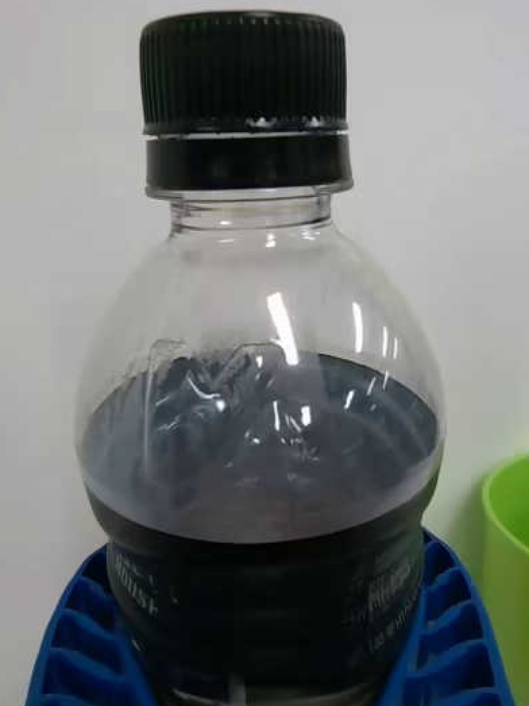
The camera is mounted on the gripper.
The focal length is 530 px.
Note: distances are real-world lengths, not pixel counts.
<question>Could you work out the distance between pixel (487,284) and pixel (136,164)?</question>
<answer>22.9 cm</answer>
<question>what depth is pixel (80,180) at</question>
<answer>23.8 cm</answer>
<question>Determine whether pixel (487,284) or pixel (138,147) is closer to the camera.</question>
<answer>pixel (138,147)</answer>
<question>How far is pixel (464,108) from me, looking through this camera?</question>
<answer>30.1 cm</answer>
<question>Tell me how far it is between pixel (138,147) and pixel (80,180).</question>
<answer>3.0 cm</answer>
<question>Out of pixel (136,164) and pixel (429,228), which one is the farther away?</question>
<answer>pixel (429,228)</answer>
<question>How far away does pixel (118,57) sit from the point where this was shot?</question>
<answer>23.5 cm</answer>
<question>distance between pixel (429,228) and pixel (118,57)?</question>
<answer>18.5 cm</answer>
